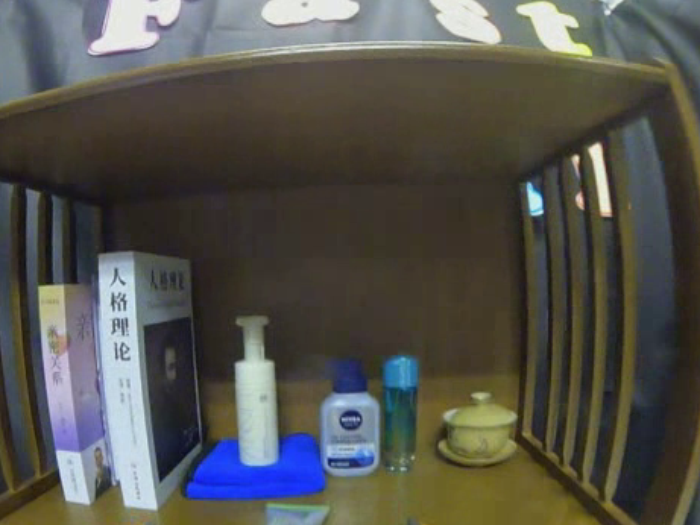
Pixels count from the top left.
| more distant: point (223, 437) or the folded blue cloth near (257, 483) | Point (223, 437). |
| more distant: the narrow blue tube-shaped bottle near (400, 411) or point (606, 310) | The narrow blue tube-shaped bottle near (400, 411). |
| more distant: the countertop near (504, 516) or the slim white pump bottle near (255, 392) | The slim white pump bottle. |
| more distant: the small lidded ceramic cup near (480, 428) or point (258, 213) | Point (258, 213). |
| more distant: point (192, 49) or point (315, 120) | Point (192, 49). |
| more distant: point (299, 170) or point (271, 119) | Point (299, 170). |
